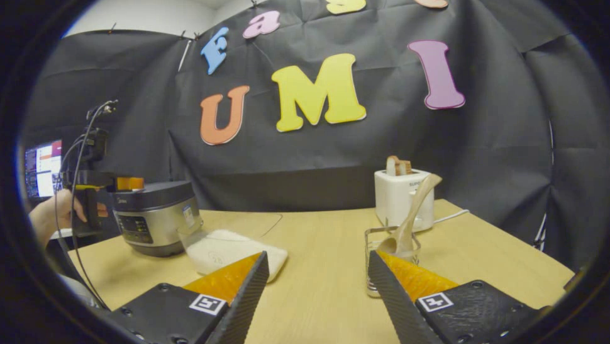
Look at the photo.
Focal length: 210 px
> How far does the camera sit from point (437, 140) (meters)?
0.599 metres.
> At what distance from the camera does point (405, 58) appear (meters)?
0.584 metres.
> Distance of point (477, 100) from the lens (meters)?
0.498 metres.
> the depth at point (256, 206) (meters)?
0.888 metres.
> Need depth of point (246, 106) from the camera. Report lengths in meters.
0.878 metres.
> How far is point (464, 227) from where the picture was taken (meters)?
0.397 metres.
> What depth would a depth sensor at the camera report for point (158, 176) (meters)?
1.060 metres.
